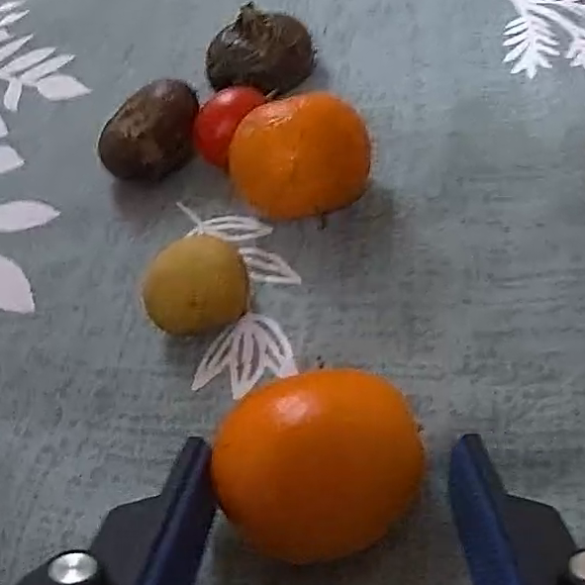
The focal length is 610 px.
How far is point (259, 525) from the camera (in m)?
0.10
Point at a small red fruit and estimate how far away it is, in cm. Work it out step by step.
Pixel: (226, 108)
Opposite edges: (202, 157), (244, 86)
Span in the image = √((244 − 202)² + (157 − 86)²) = 82 px
True span ≈ 2.6 cm
Depth = focal length × true span / span in the image = 610 × 2.6 / 82 = 19.3 cm
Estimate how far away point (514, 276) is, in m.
0.15
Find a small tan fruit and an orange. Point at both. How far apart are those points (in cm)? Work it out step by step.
Small tan fruit: pixel (198, 282), depth ≈ 14.7 cm
Orange: pixel (319, 461), depth ≈ 10.1 cm
Difference in the image plane ≈ 4.4 cm
Depth difference = 14.7 − 10.1 = 4.6 cm
Total distance = √(difference in the image plane² + depth difference²) = √(4.4² + 4.6²) = 6.4 cm
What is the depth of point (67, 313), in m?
0.17
